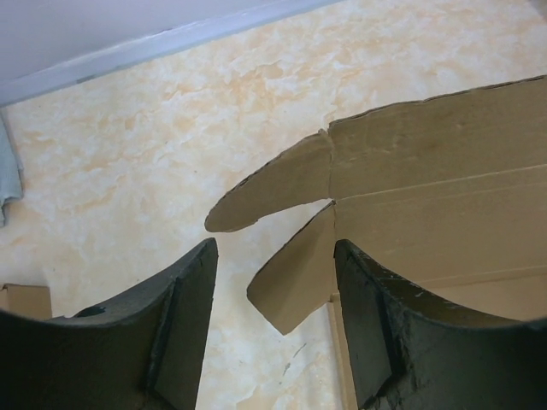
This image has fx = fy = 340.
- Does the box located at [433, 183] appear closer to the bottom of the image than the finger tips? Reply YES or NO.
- NO.
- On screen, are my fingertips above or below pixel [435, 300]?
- Above.
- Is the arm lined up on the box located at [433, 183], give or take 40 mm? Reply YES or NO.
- NO.
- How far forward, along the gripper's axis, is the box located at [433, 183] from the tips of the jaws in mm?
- 32 mm.
